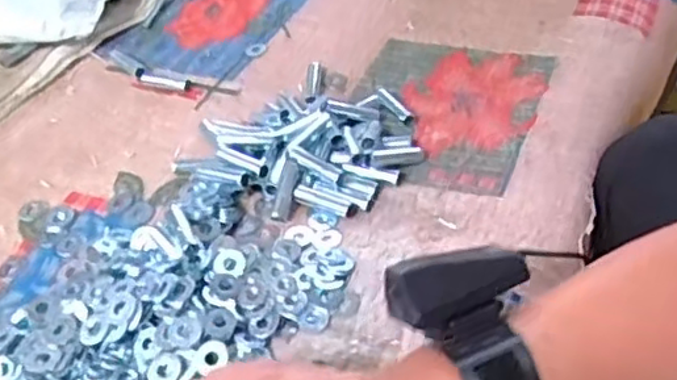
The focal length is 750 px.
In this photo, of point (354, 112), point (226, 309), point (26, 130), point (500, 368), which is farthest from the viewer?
point (26, 130)

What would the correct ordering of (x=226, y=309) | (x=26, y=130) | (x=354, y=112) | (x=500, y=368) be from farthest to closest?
(x=26, y=130) > (x=354, y=112) > (x=226, y=309) > (x=500, y=368)

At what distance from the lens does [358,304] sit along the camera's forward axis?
18.31 inches

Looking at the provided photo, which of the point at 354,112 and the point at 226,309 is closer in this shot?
the point at 226,309

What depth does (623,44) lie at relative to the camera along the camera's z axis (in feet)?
1.979

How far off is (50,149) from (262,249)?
215mm

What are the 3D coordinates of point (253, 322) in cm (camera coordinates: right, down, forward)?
(-4.8, 7.6, 46.6)

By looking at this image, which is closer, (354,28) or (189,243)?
(189,243)

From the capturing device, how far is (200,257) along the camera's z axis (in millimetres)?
495

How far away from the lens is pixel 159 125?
62.1cm

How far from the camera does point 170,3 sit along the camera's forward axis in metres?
0.754

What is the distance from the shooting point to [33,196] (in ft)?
1.893

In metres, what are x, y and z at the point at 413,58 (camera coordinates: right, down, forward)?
(0.066, -0.114, 0.632)

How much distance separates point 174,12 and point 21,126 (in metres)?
0.180

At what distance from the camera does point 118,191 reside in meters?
0.566

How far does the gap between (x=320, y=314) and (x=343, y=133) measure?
0.150m

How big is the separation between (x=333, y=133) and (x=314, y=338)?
0.158 meters

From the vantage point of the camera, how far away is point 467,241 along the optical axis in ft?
1.587

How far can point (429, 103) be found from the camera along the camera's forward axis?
58.9cm

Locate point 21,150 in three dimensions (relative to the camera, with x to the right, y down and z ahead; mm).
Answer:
(-243, -34, 620)

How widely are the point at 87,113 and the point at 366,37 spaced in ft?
0.789

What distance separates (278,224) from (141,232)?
8.9 centimetres
